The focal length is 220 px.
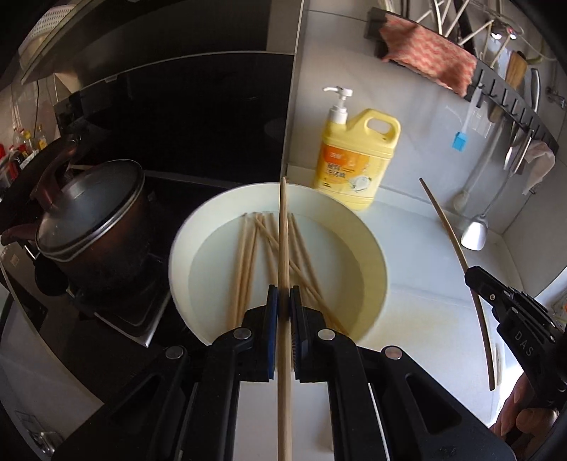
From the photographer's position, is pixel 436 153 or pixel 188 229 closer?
pixel 188 229

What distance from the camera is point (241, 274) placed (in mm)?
300

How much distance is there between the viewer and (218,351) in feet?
0.217

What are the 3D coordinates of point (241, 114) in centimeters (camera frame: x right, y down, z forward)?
(-7.7, -22.3, 34.7)

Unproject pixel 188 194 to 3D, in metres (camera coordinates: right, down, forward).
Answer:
(-0.211, -0.095, 0.445)

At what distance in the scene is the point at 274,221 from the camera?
0.374 metres

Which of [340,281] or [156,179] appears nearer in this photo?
[340,281]

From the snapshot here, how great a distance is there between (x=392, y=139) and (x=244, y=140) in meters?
0.279

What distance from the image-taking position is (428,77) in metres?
0.250

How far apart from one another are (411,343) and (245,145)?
452mm

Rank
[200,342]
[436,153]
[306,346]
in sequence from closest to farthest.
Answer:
[306,346] < [200,342] < [436,153]

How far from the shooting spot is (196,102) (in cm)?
33.7

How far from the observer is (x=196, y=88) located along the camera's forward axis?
0.314 meters

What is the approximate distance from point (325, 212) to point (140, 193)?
0.288 m

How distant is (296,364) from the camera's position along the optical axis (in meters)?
0.071

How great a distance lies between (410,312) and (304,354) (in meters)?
0.310

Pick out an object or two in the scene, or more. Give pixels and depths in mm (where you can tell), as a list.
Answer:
- counter [418,262]: 378 mm
- white bowl [376,248]: 296 mm
- stove pot [92,227]
- single chopstick [284,234]

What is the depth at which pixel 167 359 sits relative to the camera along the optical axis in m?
0.060
